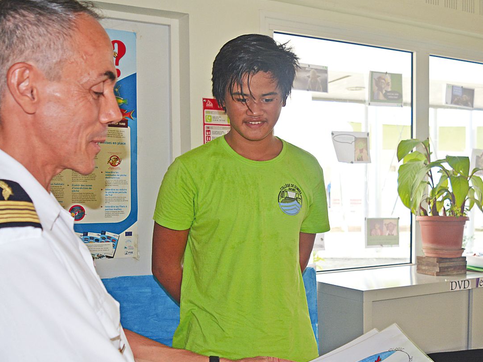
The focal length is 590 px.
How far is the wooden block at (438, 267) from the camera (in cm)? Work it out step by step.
Opposite edges: (416, 265), (466, 266)
Real size: about 22.9 cm
Size in pixels = sqrt((466 - 416)^2 + (266 - 265)^2) = 50 px
Distance = focal length * real size / size in pixels = 590 * 22.9 / 50 = 270.2 cm
